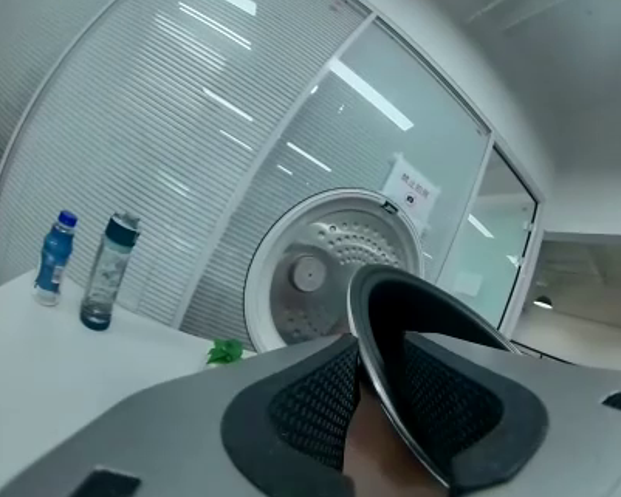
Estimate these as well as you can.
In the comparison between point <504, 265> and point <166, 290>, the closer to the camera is point <166, 290>.
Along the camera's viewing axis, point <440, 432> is seven centimetres out.
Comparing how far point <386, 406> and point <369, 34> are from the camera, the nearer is point <386, 406>.
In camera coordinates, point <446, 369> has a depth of seven centimetres.
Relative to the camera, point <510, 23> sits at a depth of eighty-three centimetres.
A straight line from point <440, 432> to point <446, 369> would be three centimetres long.
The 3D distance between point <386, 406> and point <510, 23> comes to two hundred thirty-one centimetres.
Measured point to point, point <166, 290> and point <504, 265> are two hundred fourteen centimetres apart.
